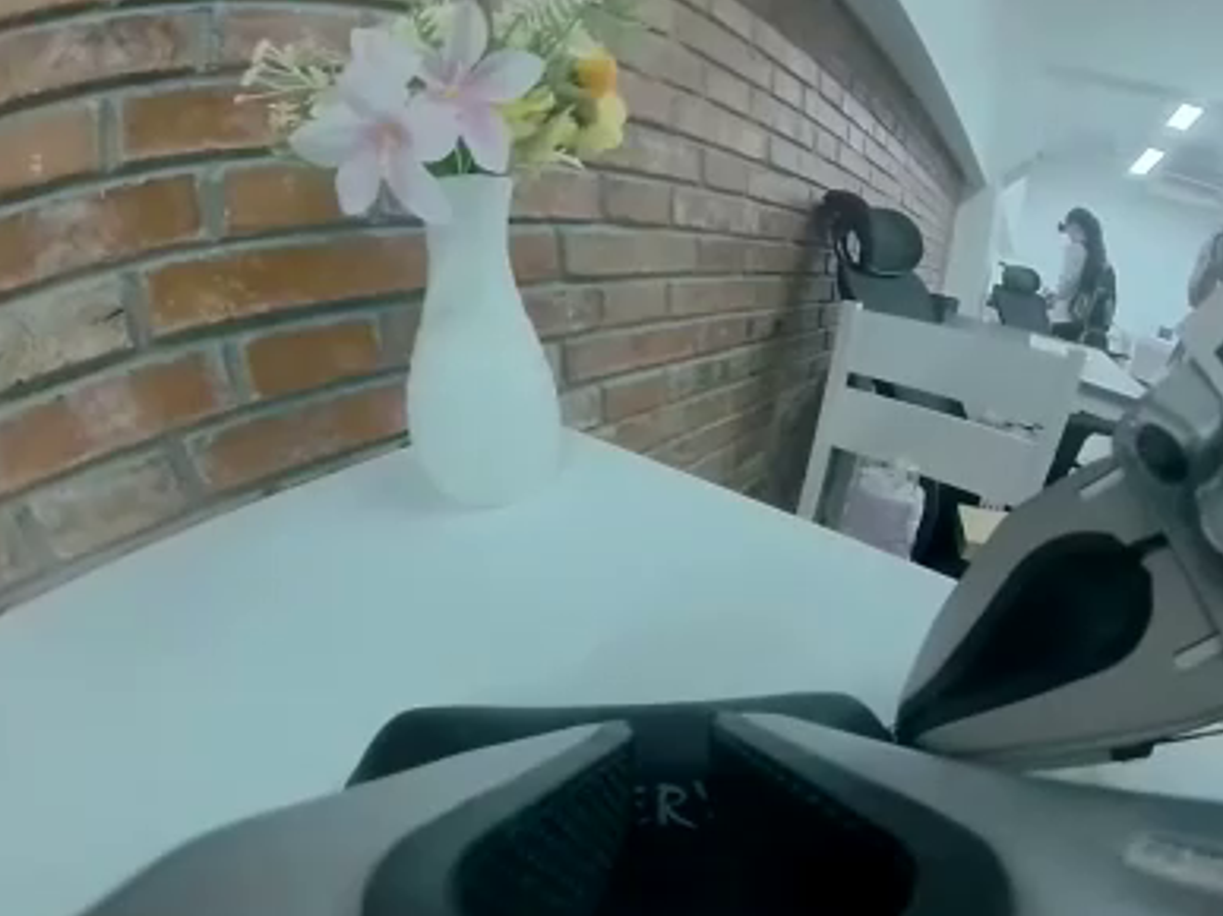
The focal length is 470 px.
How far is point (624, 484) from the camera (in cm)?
34.9
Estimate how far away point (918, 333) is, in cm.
64.9
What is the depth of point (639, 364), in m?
0.609
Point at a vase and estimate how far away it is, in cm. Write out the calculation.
Position in the image: (485, 393)
Endpoints: (418, 339), (538, 339)
Span in pixels = 538 - 418 = 120 px
Actual span: about 7.4 cm
Distance from the camera = focal length * actual span / span in pixels = 470 * 7.4 / 120 = 29.0 cm
